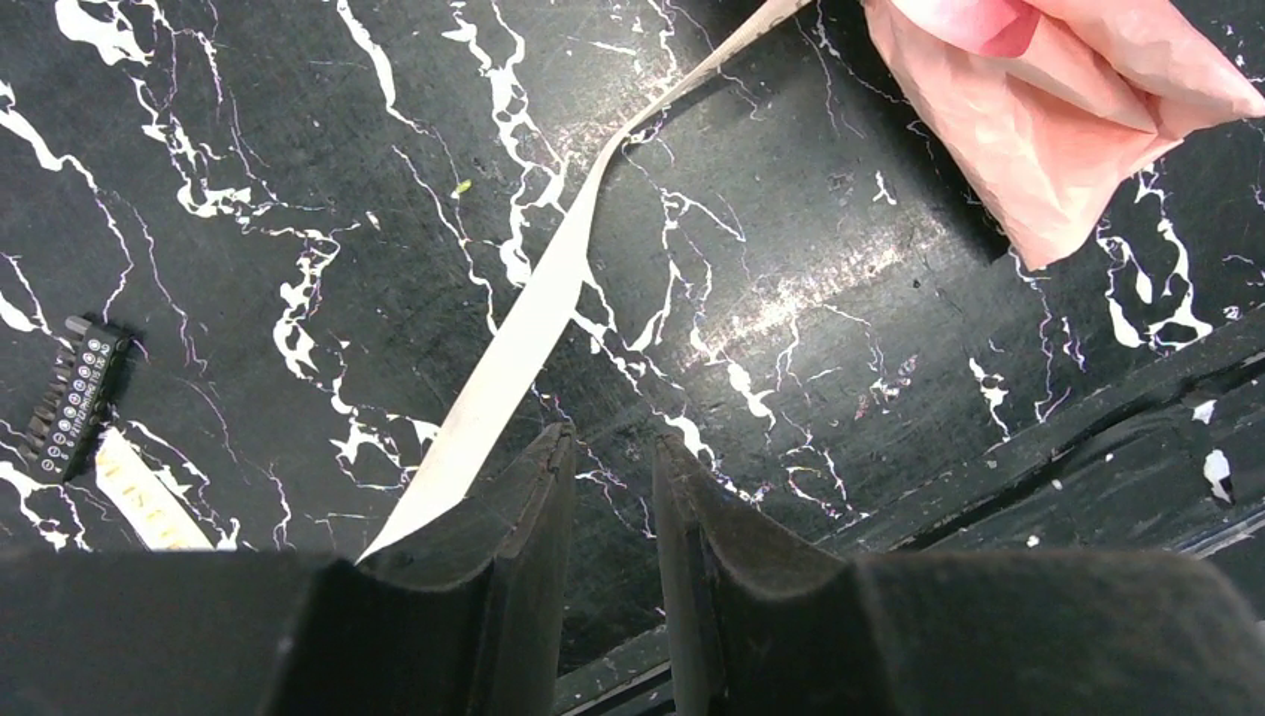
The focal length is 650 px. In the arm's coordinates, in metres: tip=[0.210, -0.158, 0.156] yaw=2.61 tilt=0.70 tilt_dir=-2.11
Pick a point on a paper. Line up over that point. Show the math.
Paper: pixel (1056, 115)
Where the gripper would land: (611, 347)
Error right in the picture ≈ 0.160 m
Error up in the picture ≈ 0.092 m
Picture right, in the arm's axes = (cos(yaw), sin(yaw)) = (cos(2.61), sin(2.61)) = (-0.862, 0.507)
Picture up, in the arm's axes = (-sin(yaw), cos(yaw)) = (-0.507, -0.862)
Move = error right * picture right + error up * picture up = 0.160 * (-0.862, 0.507) + 0.092 * (-0.507, -0.862) = (-0.185, 0.002) m
Goal = tip + move = (0.210, -0.158) + (-0.185, 0.002) = (0.025, -0.156) m
Length of the move = sqrt((-0.185)^2 + 0.002^2) = 0.185 m
Already lined up (within 0.02 m)? 0.185 >= 0.02, so no
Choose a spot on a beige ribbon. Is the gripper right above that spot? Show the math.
Beige ribbon: pixel (537, 319)
Where the gripper would land: (611, 347)
Error right in the picture ≈ -0.033 m
Error up in the picture ≈ 0.013 m
Picture right, in the arm's axes = (cos(yaw), sin(yaw)) = (cos(2.61), sin(2.61)) = (-0.862, 0.507)
Picture up, in the arm's axes = (-sin(yaw), cos(yaw)) = (-0.507, -0.862)
Move = error right * picture right + error up * picture up = -0.033 * (-0.862, 0.507) + 0.013 * (-0.507, -0.862) = (0.022, -0.028) m
Goal = tip + move = (0.210, -0.158) + (0.022, -0.028) = (0.232, -0.186) m
Length of the move = sqrt(0.022^2 + (-0.028)^2) = 0.036 m
Lined up (within 0.02 m)? 0.036 >= 0.02, so no
